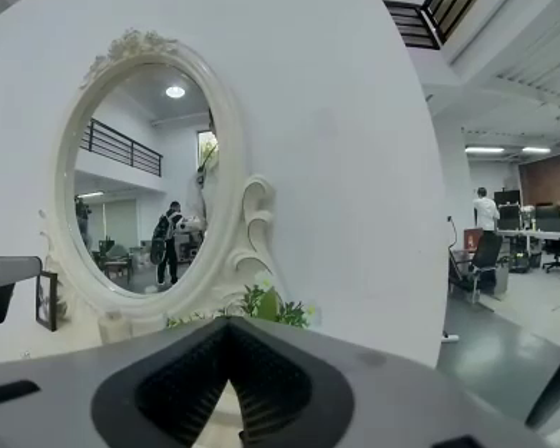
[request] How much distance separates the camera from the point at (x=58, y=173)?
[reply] 0.374 m
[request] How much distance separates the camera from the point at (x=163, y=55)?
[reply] 0.364 m
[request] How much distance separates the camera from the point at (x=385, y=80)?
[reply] 0.419 m
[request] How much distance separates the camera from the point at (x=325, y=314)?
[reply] 0.404 m
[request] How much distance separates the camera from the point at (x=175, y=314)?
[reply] 0.375 m
